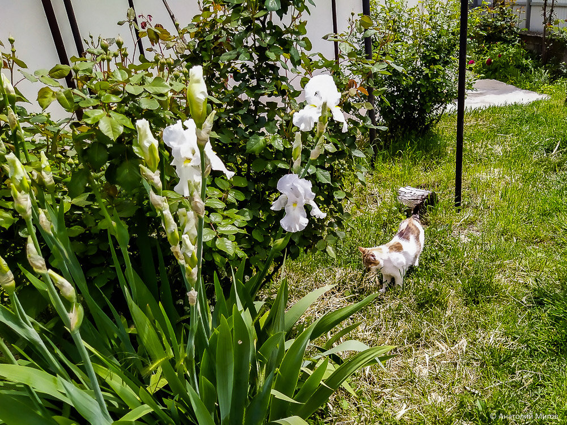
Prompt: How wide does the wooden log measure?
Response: 0.4 feet

